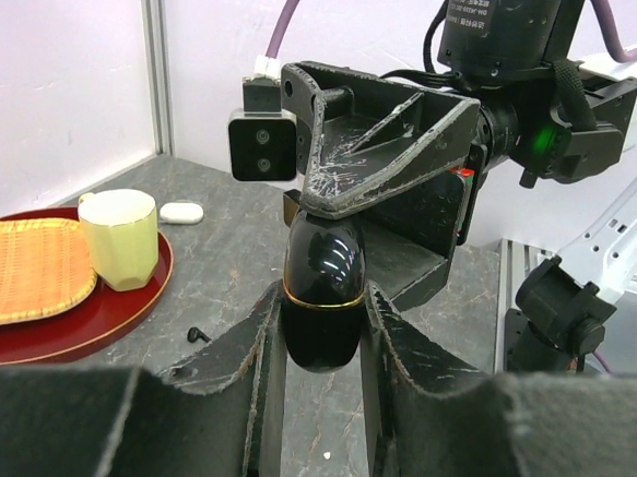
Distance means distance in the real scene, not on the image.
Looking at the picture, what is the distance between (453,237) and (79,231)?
1.914ft

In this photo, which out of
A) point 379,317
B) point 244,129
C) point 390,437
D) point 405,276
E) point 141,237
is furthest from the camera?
point 141,237

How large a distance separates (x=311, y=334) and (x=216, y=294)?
47.6cm

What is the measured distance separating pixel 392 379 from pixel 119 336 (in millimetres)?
489

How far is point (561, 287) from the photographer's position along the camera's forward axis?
440 mm

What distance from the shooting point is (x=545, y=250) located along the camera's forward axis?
760 mm

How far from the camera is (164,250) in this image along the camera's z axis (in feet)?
1.989

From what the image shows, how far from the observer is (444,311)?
1.957 ft

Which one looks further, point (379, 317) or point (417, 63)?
point (417, 63)

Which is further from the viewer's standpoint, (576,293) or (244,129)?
(576,293)

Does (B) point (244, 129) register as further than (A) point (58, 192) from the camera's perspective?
No

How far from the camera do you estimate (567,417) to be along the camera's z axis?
31 mm

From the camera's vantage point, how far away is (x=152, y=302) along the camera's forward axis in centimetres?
51.6

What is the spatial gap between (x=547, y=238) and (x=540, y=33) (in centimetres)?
62.8

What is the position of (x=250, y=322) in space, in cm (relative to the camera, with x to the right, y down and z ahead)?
(-1.7, 2.1, 10.9)

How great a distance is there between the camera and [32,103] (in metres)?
0.656

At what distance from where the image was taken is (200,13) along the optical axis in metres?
0.781

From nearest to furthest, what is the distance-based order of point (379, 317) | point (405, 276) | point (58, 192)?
point (379, 317), point (405, 276), point (58, 192)

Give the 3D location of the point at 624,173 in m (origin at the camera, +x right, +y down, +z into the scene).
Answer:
(0.481, -0.103, 0.652)

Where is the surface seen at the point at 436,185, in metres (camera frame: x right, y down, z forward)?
(0.051, -0.023, 0.184)

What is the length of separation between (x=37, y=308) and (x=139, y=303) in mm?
106

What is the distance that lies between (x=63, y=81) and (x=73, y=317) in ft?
1.344

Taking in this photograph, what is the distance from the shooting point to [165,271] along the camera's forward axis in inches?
23.11
